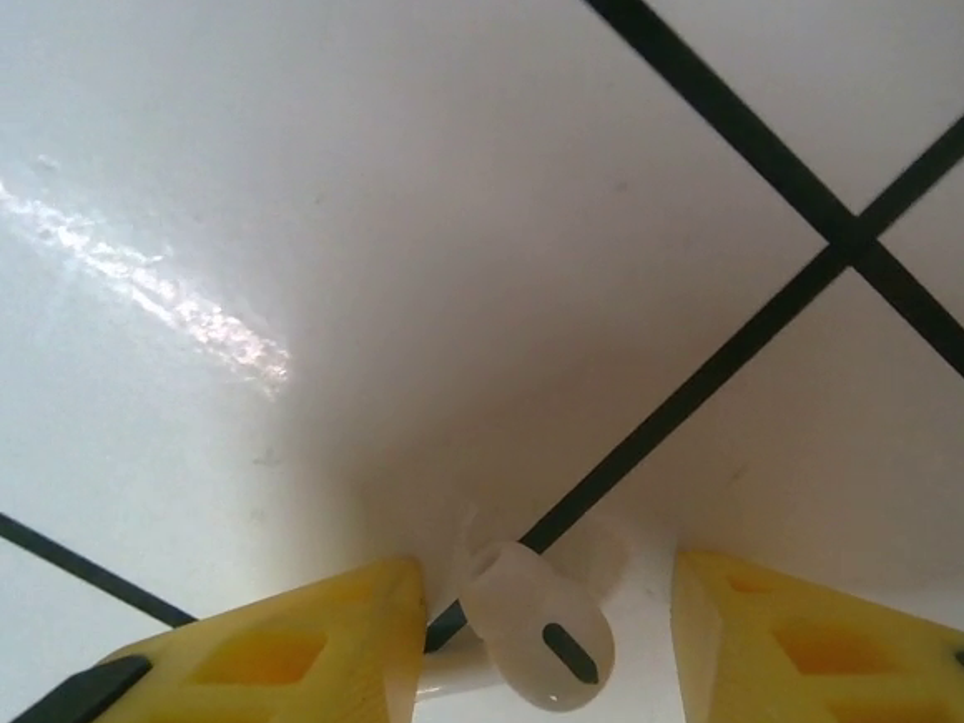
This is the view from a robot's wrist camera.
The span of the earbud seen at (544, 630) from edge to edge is 0.6 inches.
